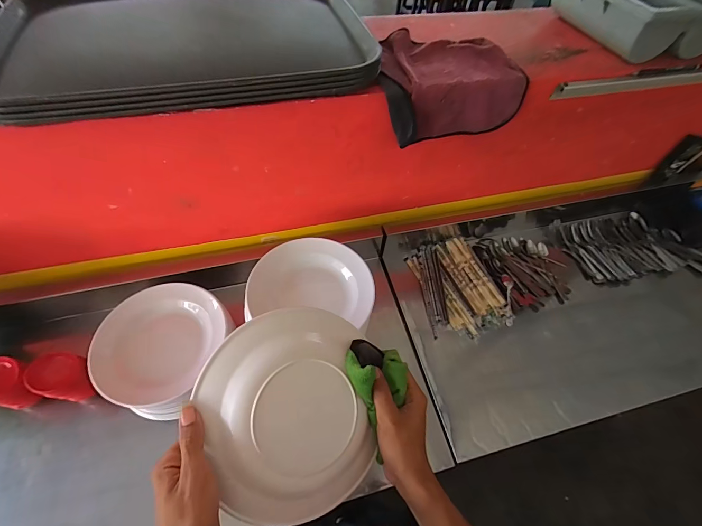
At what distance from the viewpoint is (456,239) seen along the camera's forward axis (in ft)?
2.87

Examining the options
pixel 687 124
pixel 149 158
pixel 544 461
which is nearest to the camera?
pixel 149 158

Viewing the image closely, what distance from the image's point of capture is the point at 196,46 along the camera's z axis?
578mm

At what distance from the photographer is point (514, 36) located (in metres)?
0.71

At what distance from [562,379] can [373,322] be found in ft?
1.38

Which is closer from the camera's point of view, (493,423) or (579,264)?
(493,423)

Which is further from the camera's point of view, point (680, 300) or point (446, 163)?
point (680, 300)

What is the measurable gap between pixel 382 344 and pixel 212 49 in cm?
63.9

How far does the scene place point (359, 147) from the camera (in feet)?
2.03

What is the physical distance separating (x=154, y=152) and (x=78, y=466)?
0.54 m

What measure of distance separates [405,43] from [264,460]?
0.68 m

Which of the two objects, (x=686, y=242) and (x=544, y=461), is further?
(x=544, y=461)

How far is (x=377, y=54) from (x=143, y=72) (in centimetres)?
38.1

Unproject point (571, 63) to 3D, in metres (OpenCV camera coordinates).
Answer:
(0.415, -0.378, 0.636)

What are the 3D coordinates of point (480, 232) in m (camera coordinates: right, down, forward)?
(0.358, -0.086, 0.932)

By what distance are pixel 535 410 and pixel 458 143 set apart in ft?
1.84

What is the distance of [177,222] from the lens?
2.180 ft

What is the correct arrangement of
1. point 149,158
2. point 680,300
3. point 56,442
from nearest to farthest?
1. point 149,158
2. point 56,442
3. point 680,300

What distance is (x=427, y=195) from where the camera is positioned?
0.77 metres

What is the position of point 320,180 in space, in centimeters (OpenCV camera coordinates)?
(-5.9, -16.1, 65.8)

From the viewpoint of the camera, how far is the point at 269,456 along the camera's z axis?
32.8 cm

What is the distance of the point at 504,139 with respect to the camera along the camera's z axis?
70.4 centimetres

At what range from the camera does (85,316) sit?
2.800 feet
